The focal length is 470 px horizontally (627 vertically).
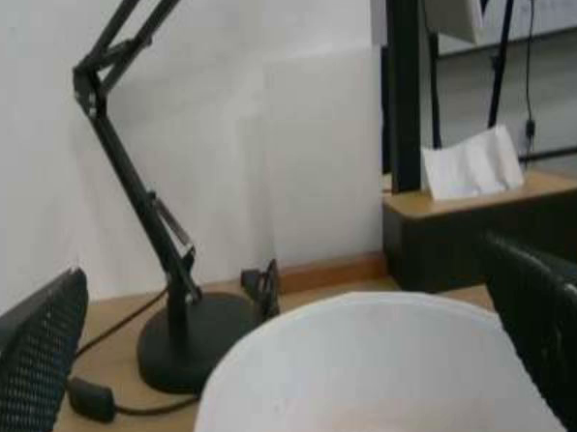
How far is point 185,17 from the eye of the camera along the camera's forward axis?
616mm

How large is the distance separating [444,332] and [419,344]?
21 mm

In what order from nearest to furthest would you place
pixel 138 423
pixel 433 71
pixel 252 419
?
pixel 252 419, pixel 138 423, pixel 433 71

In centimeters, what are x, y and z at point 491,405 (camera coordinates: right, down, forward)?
(14.4, 10.2, 35.6)

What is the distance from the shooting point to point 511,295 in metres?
0.153

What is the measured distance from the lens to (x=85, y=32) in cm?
61.3

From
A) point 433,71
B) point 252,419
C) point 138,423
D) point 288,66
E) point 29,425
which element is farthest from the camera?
point 433,71

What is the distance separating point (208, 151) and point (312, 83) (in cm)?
15.9

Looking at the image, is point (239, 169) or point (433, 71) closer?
point (239, 169)

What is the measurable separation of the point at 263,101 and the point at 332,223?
16.2 cm

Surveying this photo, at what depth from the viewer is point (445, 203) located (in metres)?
0.635

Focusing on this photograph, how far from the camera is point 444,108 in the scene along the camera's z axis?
261.0 centimetres

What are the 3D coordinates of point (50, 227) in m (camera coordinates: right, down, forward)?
(-0.359, 0.013, 0.684)

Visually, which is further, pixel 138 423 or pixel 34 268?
pixel 34 268

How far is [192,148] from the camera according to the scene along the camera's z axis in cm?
66.1

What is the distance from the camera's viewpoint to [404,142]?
80.0 centimetres

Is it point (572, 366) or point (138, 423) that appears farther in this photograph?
point (138, 423)

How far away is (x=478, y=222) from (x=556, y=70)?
2335mm

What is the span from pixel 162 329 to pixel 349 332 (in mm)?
260

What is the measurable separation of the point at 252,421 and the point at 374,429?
10.4 centimetres

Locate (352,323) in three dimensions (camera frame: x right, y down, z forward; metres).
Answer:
(0.055, 0.070, 0.420)

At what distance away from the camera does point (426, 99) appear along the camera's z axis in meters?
2.585

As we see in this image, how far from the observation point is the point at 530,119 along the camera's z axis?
8.643 feet
